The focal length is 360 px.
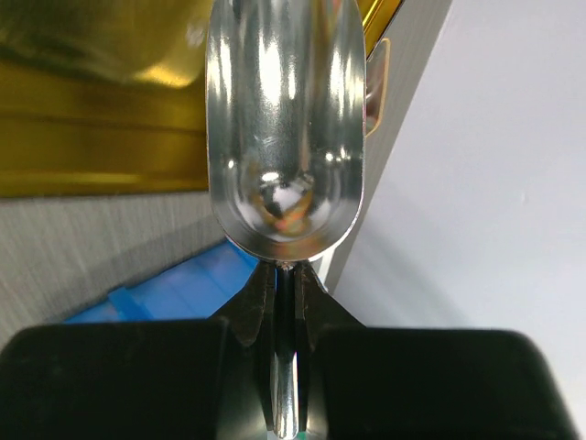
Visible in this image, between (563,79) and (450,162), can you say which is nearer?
(563,79)

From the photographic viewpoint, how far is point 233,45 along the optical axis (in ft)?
0.36

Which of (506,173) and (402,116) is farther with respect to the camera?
(402,116)

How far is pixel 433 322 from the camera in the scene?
27.75 inches

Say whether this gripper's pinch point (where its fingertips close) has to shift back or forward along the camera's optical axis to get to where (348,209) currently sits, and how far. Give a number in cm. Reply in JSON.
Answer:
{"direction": "back", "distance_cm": 2.8}

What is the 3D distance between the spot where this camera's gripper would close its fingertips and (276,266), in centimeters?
3.0

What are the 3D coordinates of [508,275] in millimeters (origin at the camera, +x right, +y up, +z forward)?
(336, -87, 558)

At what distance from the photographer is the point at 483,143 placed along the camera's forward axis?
507 mm

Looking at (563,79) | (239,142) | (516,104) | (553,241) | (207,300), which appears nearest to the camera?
(239,142)

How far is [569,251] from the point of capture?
48.4 cm

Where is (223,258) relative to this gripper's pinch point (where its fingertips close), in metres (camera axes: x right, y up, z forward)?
(-0.074, -0.025, 0.244)

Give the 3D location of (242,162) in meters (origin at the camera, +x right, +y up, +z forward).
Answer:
(-0.017, 0.019, 0.117)

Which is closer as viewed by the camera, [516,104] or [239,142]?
[239,142]

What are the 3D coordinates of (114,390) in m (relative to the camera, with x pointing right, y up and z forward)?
(-0.015, -0.015, 0.030)

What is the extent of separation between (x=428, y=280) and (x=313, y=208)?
61.7 centimetres

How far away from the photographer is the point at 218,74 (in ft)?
0.37

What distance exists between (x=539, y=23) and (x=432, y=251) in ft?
1.21

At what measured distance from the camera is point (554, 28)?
1.330ft

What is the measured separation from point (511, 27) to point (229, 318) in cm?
51.7

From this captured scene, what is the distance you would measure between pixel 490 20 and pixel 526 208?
254mm

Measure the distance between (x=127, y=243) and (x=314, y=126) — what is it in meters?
0.25

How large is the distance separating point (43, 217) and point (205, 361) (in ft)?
0.86

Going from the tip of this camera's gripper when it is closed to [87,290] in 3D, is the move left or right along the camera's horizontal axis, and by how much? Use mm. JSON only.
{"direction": "left", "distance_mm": 177}

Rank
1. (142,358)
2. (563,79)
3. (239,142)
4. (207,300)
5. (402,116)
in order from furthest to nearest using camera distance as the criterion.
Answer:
(402,116) → (563,79) → (207,300) → (239,142) → (142,358)

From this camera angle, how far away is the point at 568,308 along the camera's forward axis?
0.52 meters

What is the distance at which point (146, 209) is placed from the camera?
30.4 cm

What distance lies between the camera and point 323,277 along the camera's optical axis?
0.69 m
